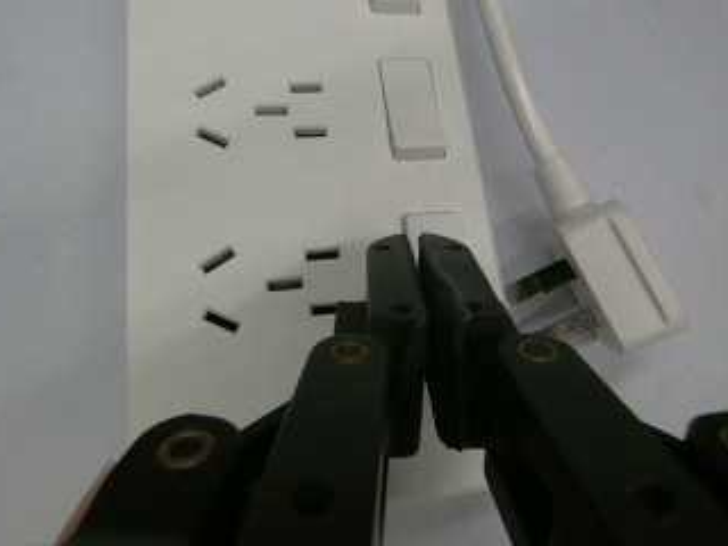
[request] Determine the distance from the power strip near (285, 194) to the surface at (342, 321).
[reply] 4.4 cm
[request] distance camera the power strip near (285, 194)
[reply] 11.6 cm
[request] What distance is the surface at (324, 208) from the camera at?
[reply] 11.6 cm
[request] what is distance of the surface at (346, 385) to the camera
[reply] 6.4 cm
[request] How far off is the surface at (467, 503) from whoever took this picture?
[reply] 12.3 cm
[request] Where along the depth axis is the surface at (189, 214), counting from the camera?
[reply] 11.3 cm
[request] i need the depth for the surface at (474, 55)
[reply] 15.8 cm
